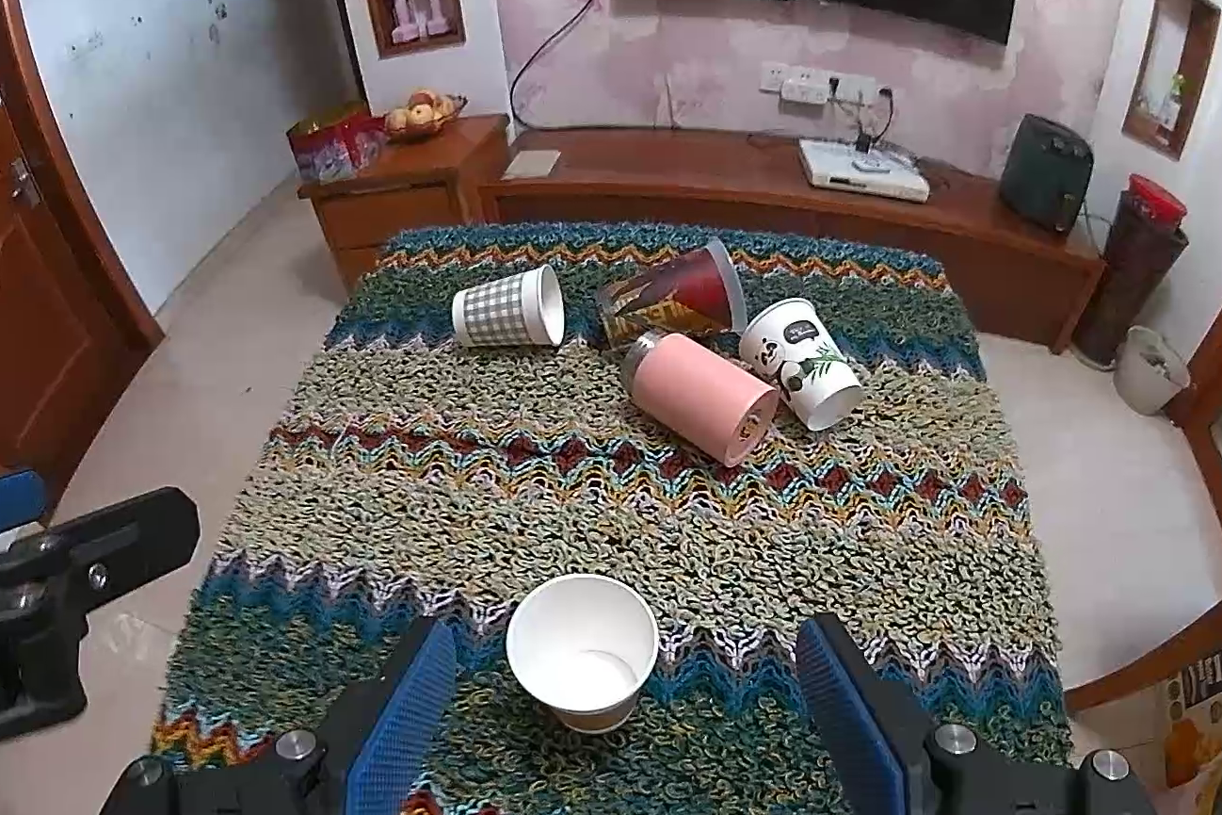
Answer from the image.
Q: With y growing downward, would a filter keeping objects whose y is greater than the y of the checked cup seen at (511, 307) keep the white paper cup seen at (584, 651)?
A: yes
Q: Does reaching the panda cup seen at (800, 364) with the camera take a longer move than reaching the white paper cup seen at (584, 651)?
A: yes
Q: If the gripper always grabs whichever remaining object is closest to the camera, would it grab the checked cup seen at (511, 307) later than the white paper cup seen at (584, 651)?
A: yes
